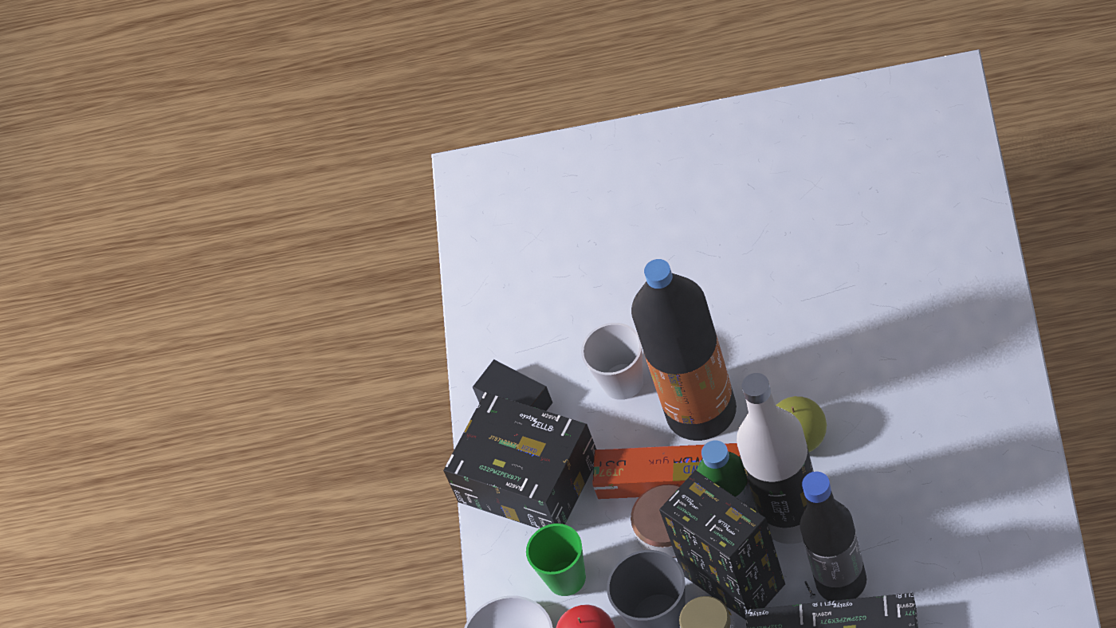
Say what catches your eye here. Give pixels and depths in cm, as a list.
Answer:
- bottle (831, 542): 333.3 cm

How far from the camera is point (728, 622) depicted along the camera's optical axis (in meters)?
3.34

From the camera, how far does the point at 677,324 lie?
3407 millimetres

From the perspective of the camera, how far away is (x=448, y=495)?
14.533 ft

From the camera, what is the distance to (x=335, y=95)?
488.8cm

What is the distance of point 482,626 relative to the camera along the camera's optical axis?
351.6 cm

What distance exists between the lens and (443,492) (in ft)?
14.55

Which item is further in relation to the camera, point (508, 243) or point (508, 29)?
point (508, 29)

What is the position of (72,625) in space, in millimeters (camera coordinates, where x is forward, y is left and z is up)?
(4439, 724, -464)

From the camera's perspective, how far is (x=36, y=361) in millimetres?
4716

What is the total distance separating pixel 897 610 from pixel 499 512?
0.51m

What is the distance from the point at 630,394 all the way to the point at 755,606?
0.35 metres

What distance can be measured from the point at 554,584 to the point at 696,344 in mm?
330

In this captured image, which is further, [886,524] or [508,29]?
[508,29]

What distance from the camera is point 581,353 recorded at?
11.863 ft

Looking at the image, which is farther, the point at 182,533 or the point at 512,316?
the point at 182,533

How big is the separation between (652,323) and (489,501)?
333 millimetres

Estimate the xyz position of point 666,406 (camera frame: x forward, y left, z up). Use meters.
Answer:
(3.567, -0.130, -0.111)
